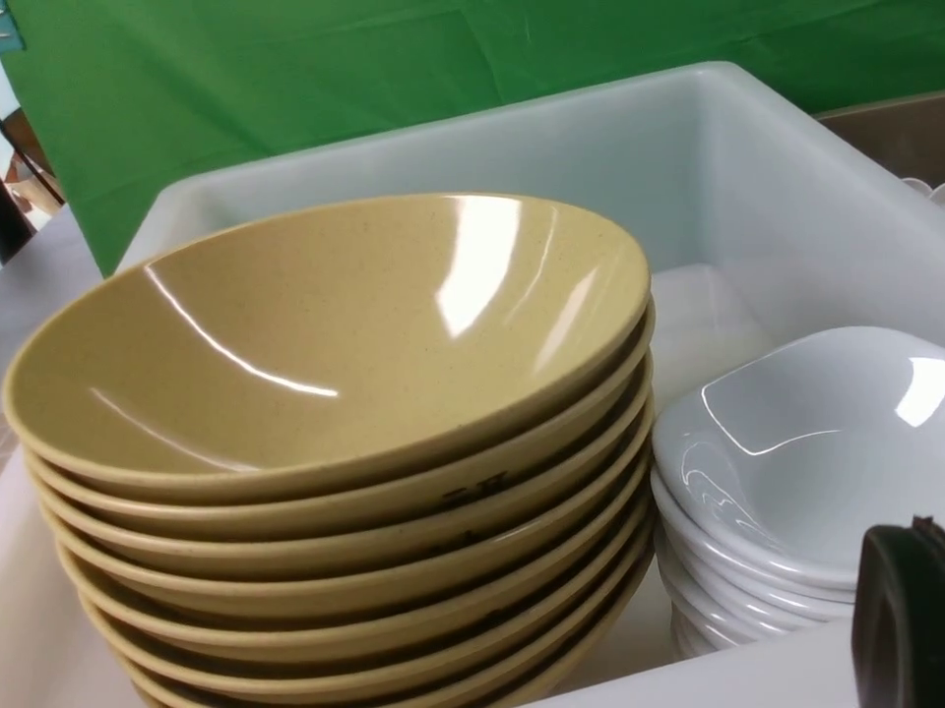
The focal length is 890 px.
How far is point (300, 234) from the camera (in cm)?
40.7
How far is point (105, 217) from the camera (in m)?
0.659
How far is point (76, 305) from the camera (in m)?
0.340
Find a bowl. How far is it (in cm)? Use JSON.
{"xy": [277, 367], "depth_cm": 38.8}
